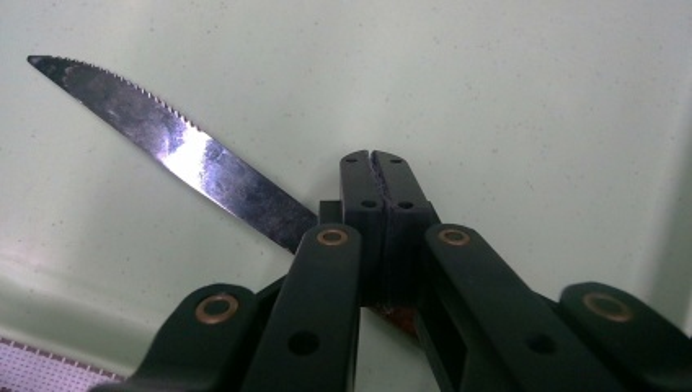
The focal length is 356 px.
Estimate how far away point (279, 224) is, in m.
0.108
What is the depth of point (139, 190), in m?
0.104
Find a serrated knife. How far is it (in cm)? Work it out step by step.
Position in the image: (172, 148)
Edge pixels: (157, 159), (186, 120)
Span in the image = sqrt((186 - 157)^2 + (159 - 120)^2) = 49 px
Actual span: about 1.5 cm
Distance = focal length * actual span / span in the image = 356 * 1.5 / 49 = 10.9 cm
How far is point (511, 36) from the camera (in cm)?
11.9
